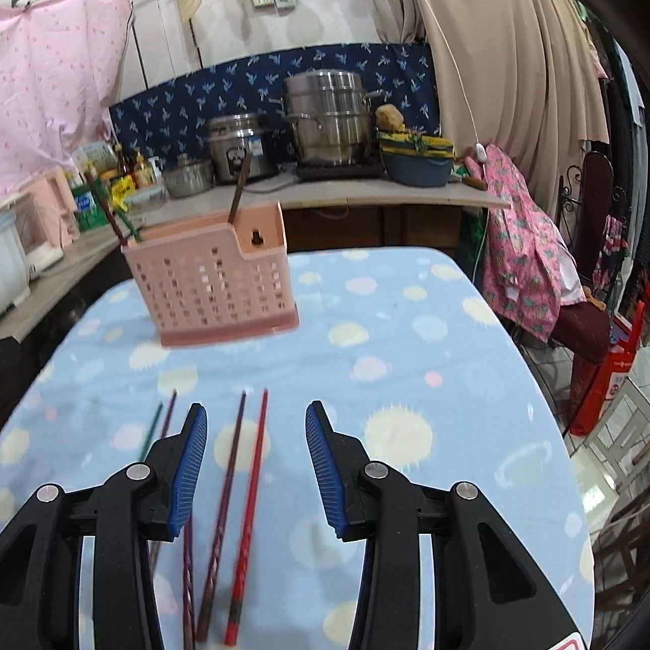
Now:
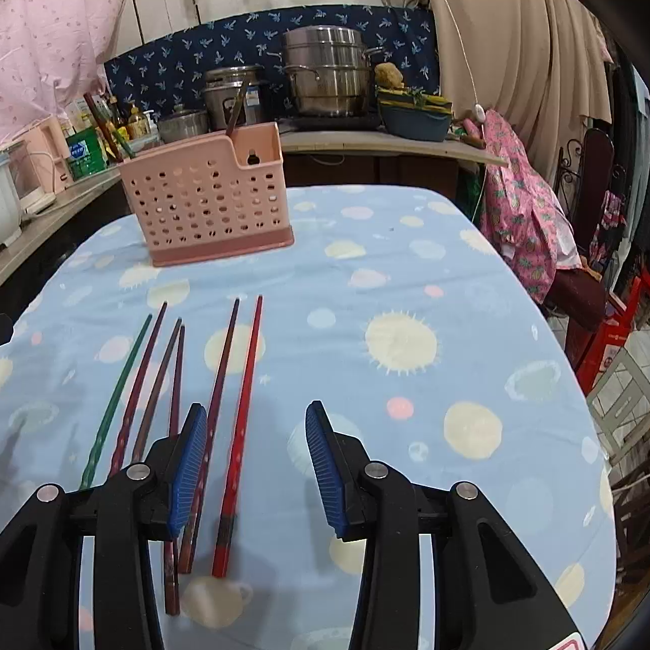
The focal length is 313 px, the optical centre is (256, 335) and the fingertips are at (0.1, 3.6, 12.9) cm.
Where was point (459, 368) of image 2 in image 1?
[453, 458]
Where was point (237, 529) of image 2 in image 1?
[246, 607]
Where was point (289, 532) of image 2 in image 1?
[299, 594]
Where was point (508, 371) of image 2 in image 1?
[500, 458]
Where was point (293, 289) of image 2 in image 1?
[297, 382]
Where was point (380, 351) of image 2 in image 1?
[378, 447]
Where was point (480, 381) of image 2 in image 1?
[473, 470]
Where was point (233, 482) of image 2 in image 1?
[241, 574]
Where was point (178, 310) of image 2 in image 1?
[187, 399]
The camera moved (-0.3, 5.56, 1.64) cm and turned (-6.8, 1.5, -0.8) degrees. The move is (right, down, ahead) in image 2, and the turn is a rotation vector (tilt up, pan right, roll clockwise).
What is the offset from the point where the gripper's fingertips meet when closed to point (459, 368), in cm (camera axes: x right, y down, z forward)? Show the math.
Same point in image 1: (453, 458)
Lens distortion: too large to triangulate
Depth by eye ≈ 20.4 cm
Right of the camera ≈ 15.7 cm
Down from the camera ≈ 2.5 cm
From the fingertips = (right, down, depth) - fingertips = (15.7, 2.5, 20.4) - (0.1, 3.6, 12.9) = (15.6, -1.1, 7.5) cm
Would the fingertips close on that exact spot? no
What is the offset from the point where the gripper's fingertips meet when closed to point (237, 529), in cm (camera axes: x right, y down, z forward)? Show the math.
Same point in image 1: (246, 607)
Lens distortion: too large to triangulate
Depth by eye ≈ 15.8 cm
Right of the camera ≈ -1.1 cm
Down from the camera ≈ 11.4 cm
From the fingertips = (right, down, depth) - fingertips = (-1.1, 11.4, 15.8) - (0.1, 3.6, 12.9) = (-1.2, 7.8, 2.9) cm
Would the fingertips close on that exact spot? no
